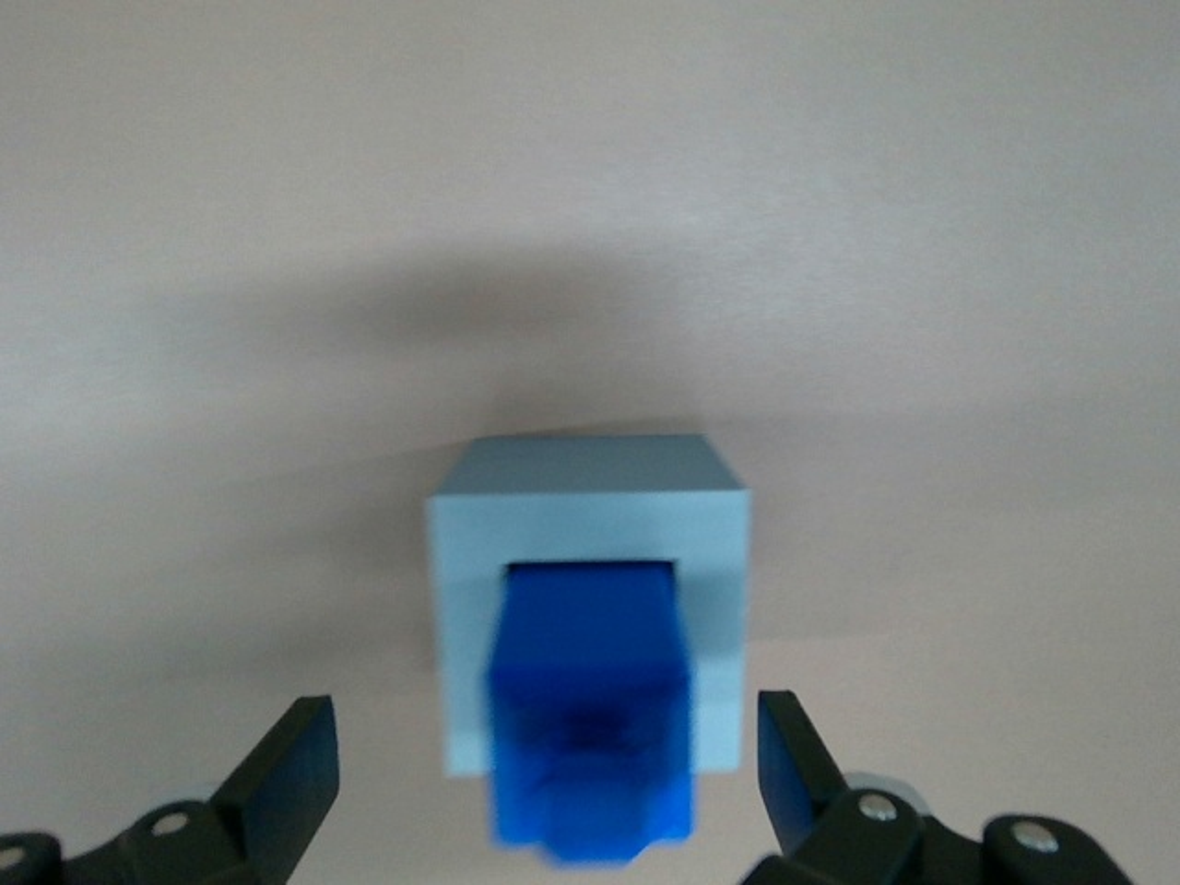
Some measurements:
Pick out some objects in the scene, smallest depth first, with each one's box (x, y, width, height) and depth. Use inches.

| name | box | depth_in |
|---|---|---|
| blue plastic block | [487, 562, 206, 301] | 6.1 |
| light blue box | [428, 435, 322, 341] | 8.0 |

